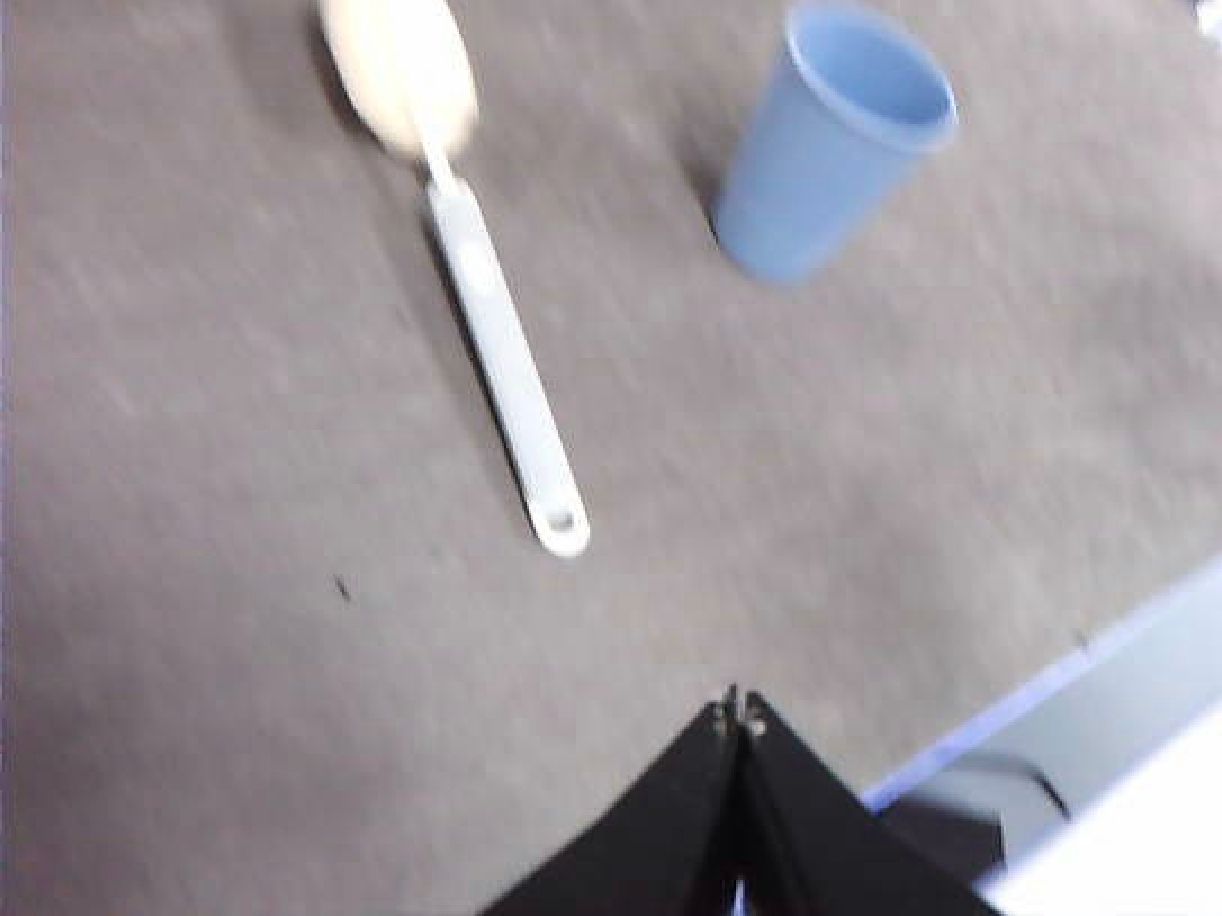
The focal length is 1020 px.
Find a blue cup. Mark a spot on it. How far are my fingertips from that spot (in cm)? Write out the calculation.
Where the fingertips would meet: at (736, 727), depth ≈ 13.3 cm
Blue cup: at (822, 131), depth ≈ 42.6 cm
Forward = object depth - fingertip depth = 42.6 - 13.3 = 29.3 cm
Right of the fingertips ≈ 3.6 cm
Down from the fingertips ≈ -18.9 cm
Distance = √(forward² + right² + down²) = √(29.3² + 3.6² + (-18.9)²) = 35.1 cm
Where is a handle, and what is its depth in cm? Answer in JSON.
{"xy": [518, 394], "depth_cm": 38.1}
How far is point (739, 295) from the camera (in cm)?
48.0
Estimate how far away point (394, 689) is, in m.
0.32
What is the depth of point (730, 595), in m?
0.39
